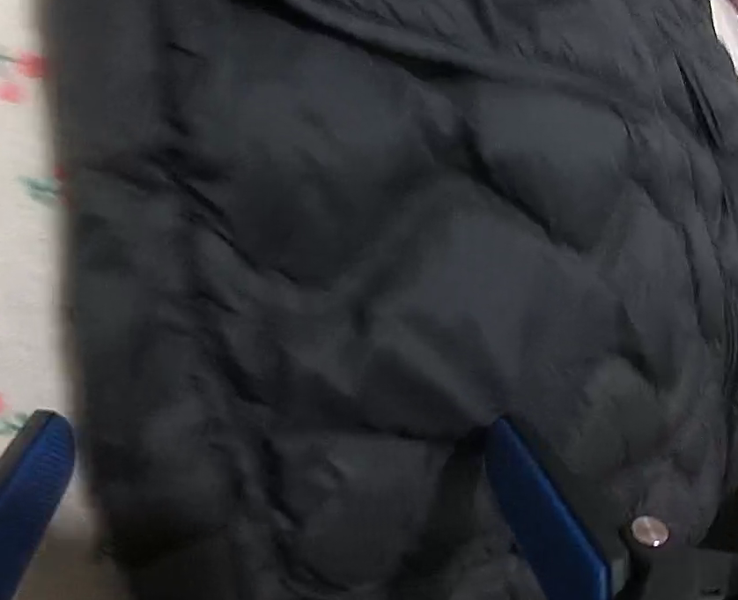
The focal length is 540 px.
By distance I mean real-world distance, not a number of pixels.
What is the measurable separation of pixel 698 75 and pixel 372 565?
1.089 feet

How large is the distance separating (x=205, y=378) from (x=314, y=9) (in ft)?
0.302

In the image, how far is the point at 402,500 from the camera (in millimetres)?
122

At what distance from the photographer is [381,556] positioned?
0.392ft

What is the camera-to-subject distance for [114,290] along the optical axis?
0.331 ft

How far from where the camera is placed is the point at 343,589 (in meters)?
0.116

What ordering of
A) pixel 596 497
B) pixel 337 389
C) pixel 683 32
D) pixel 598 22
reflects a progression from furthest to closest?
pixel 683 32 > pixel 598 22 > pixel 337 389 > pixel 596 497

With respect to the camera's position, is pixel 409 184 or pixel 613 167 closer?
pixel 409 184

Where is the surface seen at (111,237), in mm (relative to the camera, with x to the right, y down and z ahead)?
(-52, -13, 101)

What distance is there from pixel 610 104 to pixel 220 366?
0.164m

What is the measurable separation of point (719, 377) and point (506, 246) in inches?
6.65

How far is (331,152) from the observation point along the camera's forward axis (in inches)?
4.86

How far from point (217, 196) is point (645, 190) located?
0.167 metres

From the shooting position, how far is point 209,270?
109 millimetres

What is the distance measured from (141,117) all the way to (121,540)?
0.091 meters

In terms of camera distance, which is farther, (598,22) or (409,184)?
(598,22)

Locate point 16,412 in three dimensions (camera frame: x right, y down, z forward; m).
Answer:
(-0.073, 0.025, 0.096)

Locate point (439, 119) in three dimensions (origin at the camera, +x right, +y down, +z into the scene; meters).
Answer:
(0.020, -0.048, 0.141)

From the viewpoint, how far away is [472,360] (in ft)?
0.422

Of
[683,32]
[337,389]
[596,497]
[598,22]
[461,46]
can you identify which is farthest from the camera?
[683,32]

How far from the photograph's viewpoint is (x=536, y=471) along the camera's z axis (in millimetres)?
96

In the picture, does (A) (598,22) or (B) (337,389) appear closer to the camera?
(B) (337,389)

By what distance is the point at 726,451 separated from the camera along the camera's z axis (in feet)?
0.762
